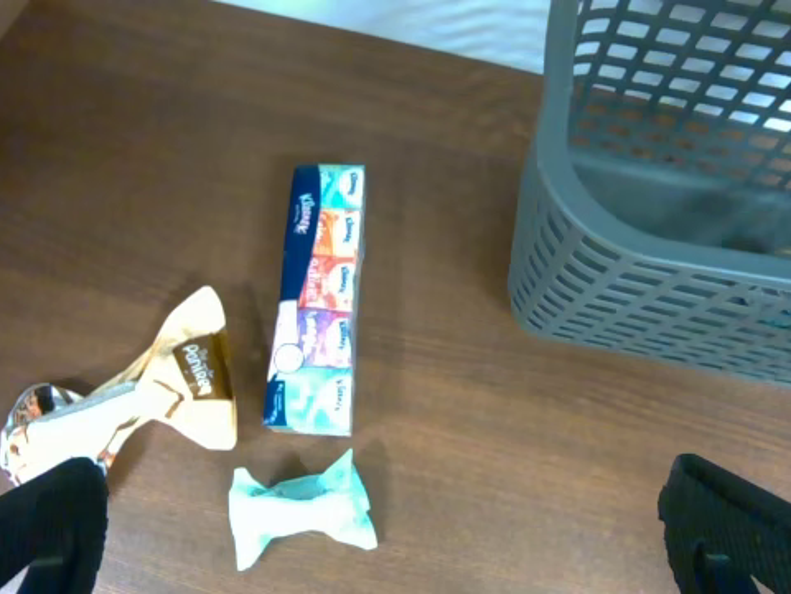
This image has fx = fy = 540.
- Which way, and how far, should the hand shift sideways to be centered on the teal packet at (318,502)?
(A) left 0.07m
(B) right 0.07m
- A
- Does the robot need to move its hand up or down, as its camera sees things, to point at the teal packet at (318,502)?
(A) down
(B) up
- A
- How far is the teal packet at (318,502) beyond where the jaws currently end, along the gripper axis?
(A) 0.16m
(B) 0.25m
(C) 0.39m
- B
